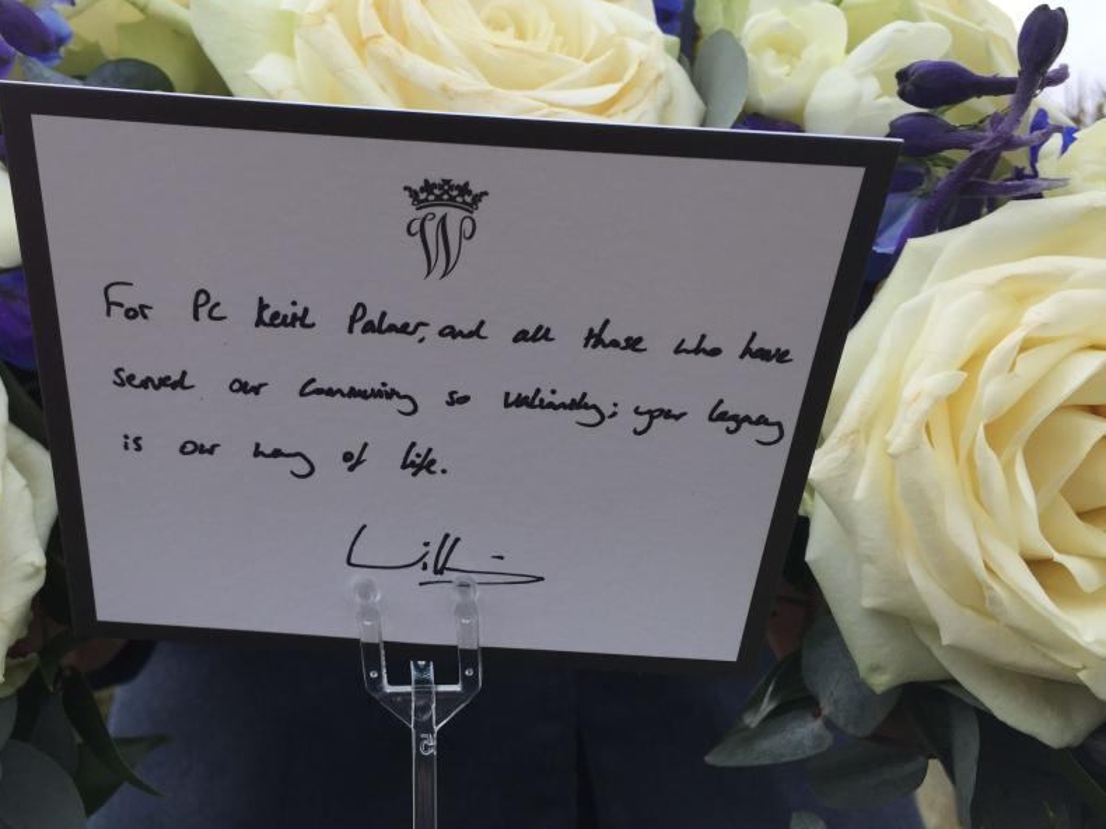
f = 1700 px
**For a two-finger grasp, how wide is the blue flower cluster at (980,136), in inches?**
A grasp on the blue flower cluster at (980,136) requires a jaw opening of about 1.4 inches.

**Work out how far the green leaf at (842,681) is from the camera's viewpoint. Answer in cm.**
The green leaf at (842,681) has a depth from the camera of 31.3 centimeters.

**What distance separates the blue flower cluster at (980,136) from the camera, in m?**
In this image, the depth of the blue flower cluster at (980,136) is roughly 0.315 meters.

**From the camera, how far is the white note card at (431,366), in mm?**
Relative to the camera, the white note card at (431,366) sits at a depth of 296 millimeters.

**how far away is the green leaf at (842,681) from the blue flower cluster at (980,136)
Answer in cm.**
The direct distance between the blue flower cluster at (980,136) and the green leaf at (842,681) works out to 10.4 centimeters.

